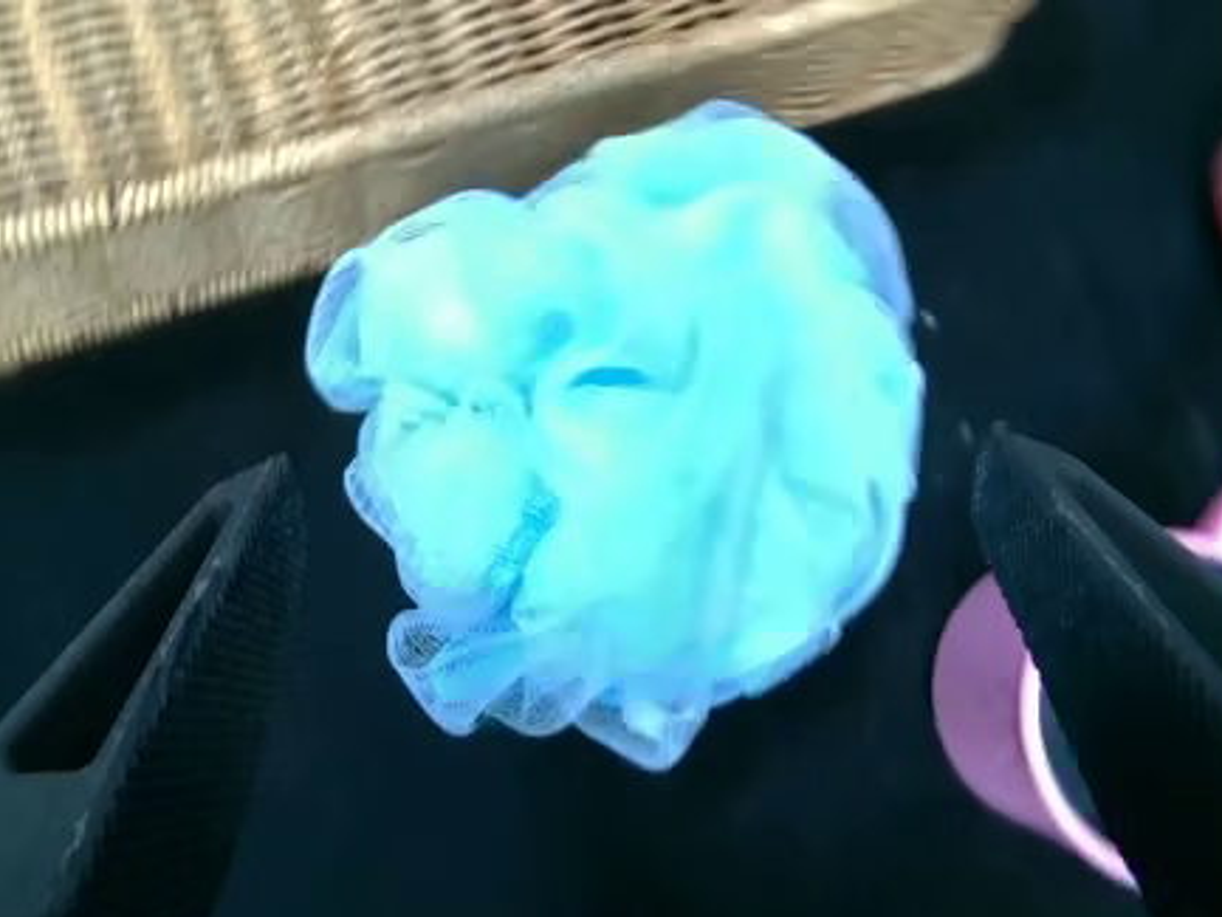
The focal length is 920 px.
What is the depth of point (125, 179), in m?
0.254
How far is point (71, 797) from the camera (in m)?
0.072
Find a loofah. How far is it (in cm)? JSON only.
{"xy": [639, 424], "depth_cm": 17.0}
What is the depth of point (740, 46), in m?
0.217
